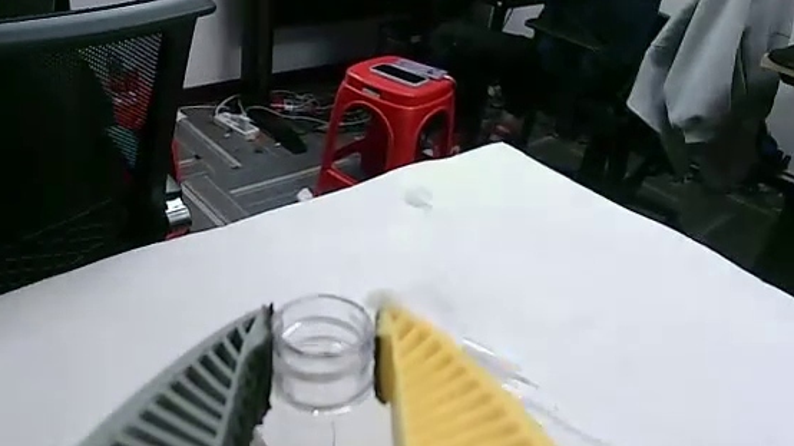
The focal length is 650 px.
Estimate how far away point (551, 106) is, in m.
1.909
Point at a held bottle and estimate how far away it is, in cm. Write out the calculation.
Location: (324, 349)
Endpoints: (274, 354), (373, 354)
Span in pixels = 373 - 274 = 99 px
Actual span ≈ 2.0 cm
Depth = focal length * actual span / span in pixels = 650 * 2.0 / 99 = 13.1 cm
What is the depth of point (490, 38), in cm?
192.7
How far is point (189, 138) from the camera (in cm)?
221.9
